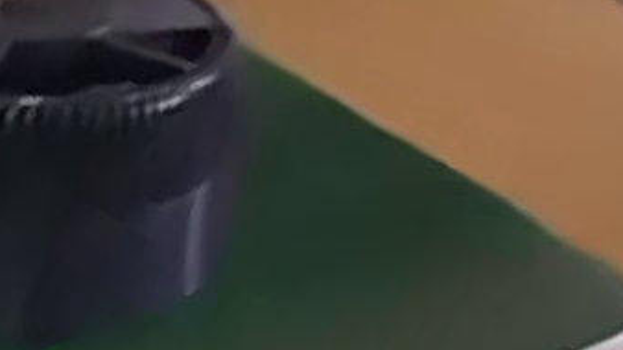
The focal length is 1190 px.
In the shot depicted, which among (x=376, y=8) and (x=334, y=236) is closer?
(x=334, y=236)

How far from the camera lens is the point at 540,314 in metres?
0.886

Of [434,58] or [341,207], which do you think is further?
[434,58]

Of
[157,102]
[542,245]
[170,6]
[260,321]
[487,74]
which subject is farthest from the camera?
[487,74]

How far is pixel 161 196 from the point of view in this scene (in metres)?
0.643

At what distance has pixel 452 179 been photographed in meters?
0.852

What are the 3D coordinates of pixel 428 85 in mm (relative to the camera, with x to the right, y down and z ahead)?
(169, -130, 1740)

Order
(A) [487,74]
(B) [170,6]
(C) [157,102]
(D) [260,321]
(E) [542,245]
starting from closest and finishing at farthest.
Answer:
1. (C) [157,102]
2. (B) [170,6]
3. (E) [542,245]
4. (D) [260,321]
5. (A) [487,74]

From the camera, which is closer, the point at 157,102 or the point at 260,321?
the point at 157,102

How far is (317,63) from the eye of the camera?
1901mm

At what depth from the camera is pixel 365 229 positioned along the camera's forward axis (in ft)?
2.902

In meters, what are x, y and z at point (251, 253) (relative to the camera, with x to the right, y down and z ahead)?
(-0.046, 0.060, 0.916)

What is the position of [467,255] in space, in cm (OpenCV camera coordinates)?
(11.3, 5.8, 87.7)

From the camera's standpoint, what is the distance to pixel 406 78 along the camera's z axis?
70.47 inches

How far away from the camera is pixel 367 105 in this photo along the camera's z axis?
1885mm

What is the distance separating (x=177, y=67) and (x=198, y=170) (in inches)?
2.46

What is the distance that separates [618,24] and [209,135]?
876mm

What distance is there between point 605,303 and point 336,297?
0.198 m

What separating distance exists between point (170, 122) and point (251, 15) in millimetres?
1243

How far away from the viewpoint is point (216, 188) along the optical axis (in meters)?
0.676

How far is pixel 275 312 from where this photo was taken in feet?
3.073

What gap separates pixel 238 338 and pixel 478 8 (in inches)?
29.83

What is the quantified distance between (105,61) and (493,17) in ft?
3.210
